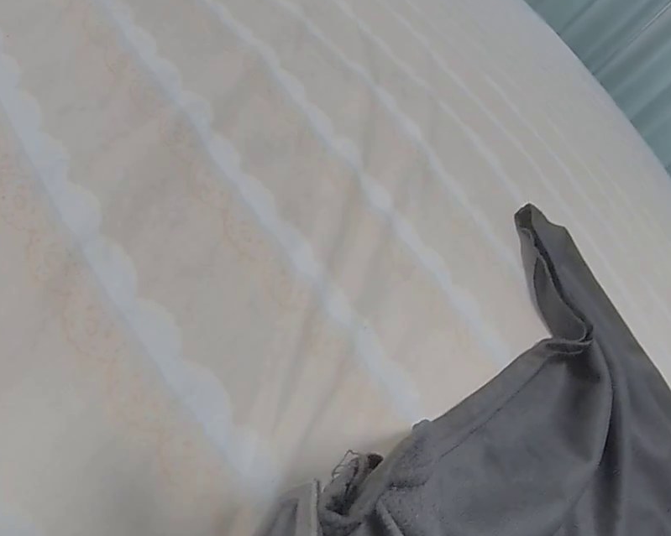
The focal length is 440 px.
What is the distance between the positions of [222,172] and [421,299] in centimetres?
11.9

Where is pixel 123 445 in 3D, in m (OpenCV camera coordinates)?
(-0.068, 0.057, 0.125)

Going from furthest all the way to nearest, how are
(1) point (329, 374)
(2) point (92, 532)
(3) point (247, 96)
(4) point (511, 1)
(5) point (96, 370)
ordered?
(4) point (511, 1), (3) point (247, 96), (1) point (329, 374), (5) point (96, 370), (2) point (92, 532)

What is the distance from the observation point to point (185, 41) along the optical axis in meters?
0.23

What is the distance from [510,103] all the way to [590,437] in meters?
0.39

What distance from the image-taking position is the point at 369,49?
13.38 inches

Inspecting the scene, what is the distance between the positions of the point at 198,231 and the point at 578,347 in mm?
227

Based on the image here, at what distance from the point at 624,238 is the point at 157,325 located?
20.48 inches

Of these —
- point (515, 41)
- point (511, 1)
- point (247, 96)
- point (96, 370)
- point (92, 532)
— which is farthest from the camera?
point (511, 1)

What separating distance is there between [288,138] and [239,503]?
0.18 meters

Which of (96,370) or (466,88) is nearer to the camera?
(96,370)

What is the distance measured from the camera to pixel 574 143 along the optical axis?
53.8 centimetres

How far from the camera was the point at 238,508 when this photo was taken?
133 mm

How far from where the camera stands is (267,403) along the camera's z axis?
0.16m

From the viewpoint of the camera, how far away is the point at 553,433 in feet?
0.69

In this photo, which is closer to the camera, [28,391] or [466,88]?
[28,391]

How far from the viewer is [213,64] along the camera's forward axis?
0.23 meters

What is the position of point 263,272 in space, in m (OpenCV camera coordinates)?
(-0.031, 0.002, 0.183)

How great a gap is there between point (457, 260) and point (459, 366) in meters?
0.07

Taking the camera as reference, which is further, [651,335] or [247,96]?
[651,335]

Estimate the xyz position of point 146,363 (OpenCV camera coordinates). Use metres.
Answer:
(-0.065, 0.033, 0.141)

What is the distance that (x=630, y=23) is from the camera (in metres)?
1.19

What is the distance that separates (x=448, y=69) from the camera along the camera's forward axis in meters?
0.41
